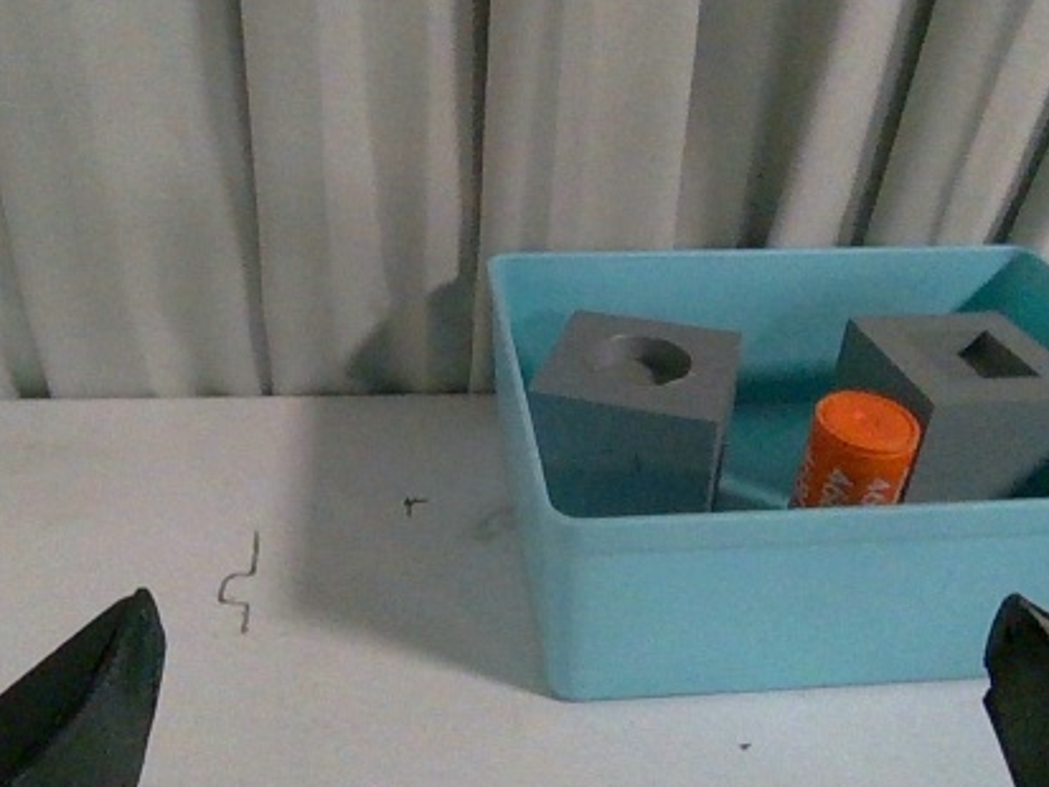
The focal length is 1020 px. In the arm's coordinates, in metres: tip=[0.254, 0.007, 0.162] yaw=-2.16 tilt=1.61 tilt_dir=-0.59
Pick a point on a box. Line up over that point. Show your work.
Box: at (819, 592)
Spot straight below the gripper: below the image
Error right in the image ≈ 0.136 m
Error up in the image ≈ 0.227 m
Image right, in the arm's axes = (cos(yaw), sin(yaw)) = (cos(-2.16), sin(-2.16)) = (-0.556, -0.831)
Image up, in the arm's axes = (-sin(yaw), cos(yaw)) = (0.831, -0.556)
Move = error right × image right + error up × image up = 0.136 × (-0.556, -0.831) + 0.227 × (0.831, -0.556) = (0.113, -0.239) m
Goal = tip + move = (0.254, 0.007) + (0.113, -0.239) = (0.367, -0.232) m
Distance to move = √(0.113² + (-0.239)²) = 0.264 m
Lined up already (within 0.02 m)? 0.264 ≥ 0.02, so no
